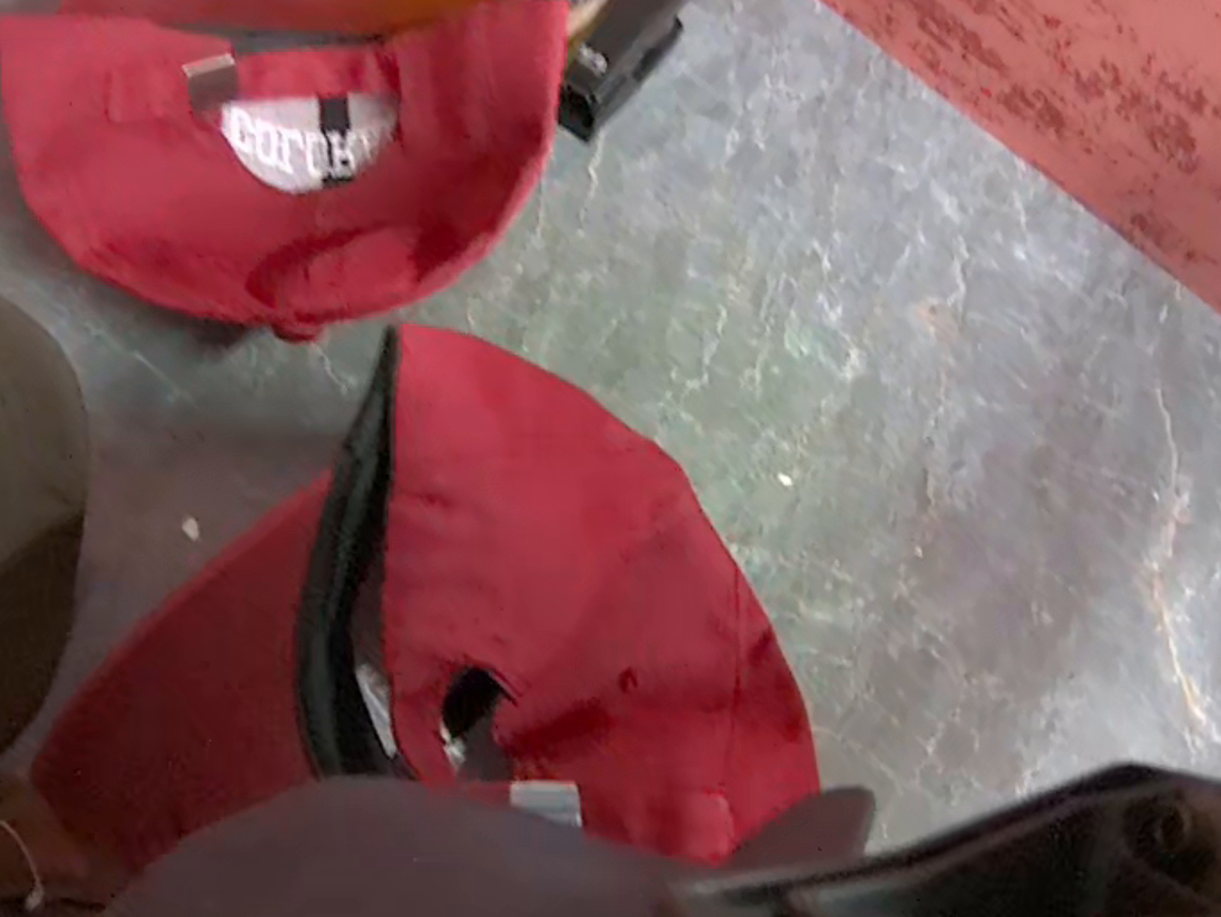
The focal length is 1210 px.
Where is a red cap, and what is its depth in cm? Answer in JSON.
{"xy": [280, 179], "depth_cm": 49.6}
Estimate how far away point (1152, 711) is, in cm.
51.9
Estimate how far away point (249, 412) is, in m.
0.448
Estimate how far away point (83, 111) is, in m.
0.416
